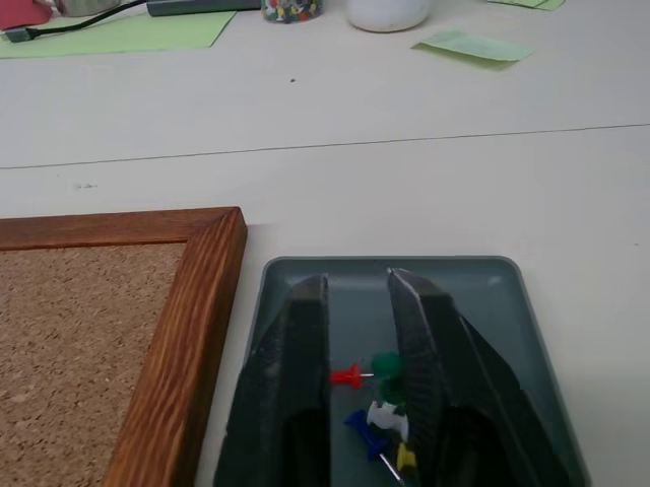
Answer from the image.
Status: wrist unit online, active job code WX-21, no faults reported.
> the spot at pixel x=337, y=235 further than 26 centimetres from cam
no
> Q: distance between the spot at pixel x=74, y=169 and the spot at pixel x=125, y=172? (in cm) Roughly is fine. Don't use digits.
three centimetres
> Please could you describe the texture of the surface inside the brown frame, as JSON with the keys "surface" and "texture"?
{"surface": "brown panel inside the frame", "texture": "speckled and grainy"}
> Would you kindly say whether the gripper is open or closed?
It is open.
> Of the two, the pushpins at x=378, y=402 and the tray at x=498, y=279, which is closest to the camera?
the pushpins
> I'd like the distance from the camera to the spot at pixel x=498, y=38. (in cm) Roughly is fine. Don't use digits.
thirty-two centimetres
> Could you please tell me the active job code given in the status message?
WX-21
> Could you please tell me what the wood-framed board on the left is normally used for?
It is normally used for pinning up notes, papers or pictures.
